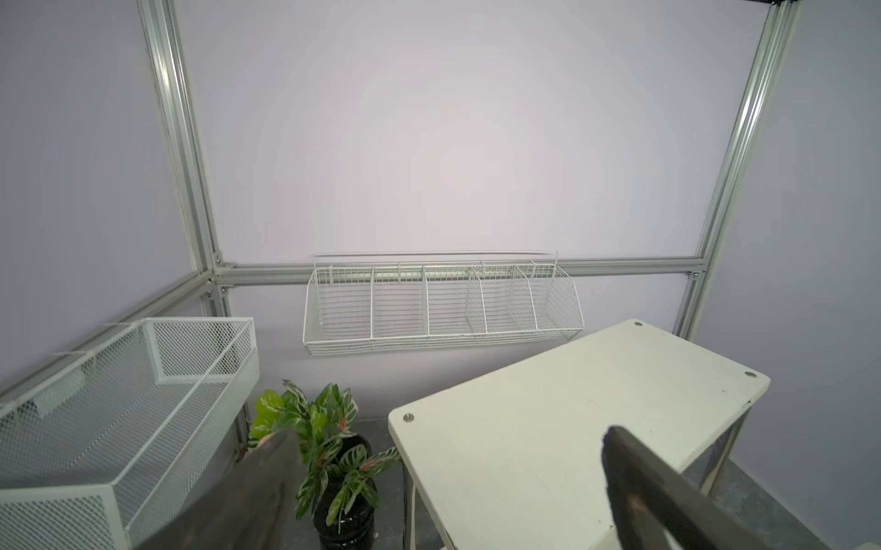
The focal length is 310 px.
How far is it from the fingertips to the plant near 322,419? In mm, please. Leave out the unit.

384

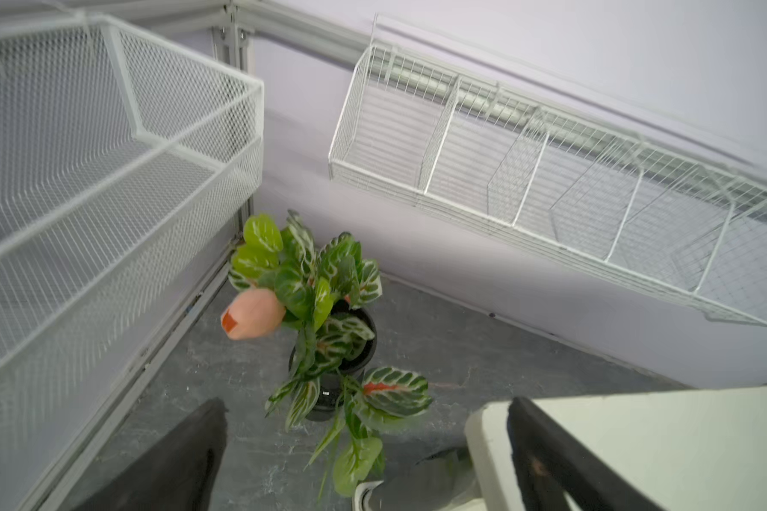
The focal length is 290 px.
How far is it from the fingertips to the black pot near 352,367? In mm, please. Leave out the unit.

228

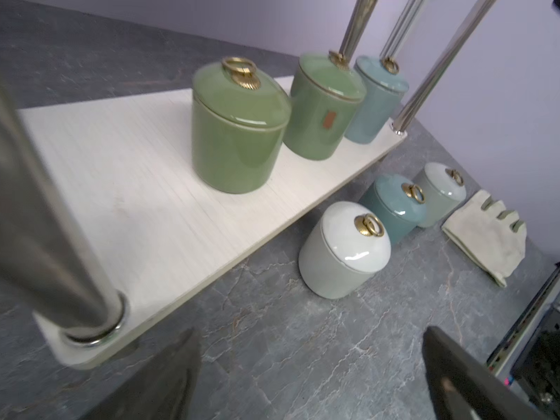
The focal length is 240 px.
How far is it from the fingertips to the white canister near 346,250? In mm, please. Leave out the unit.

115

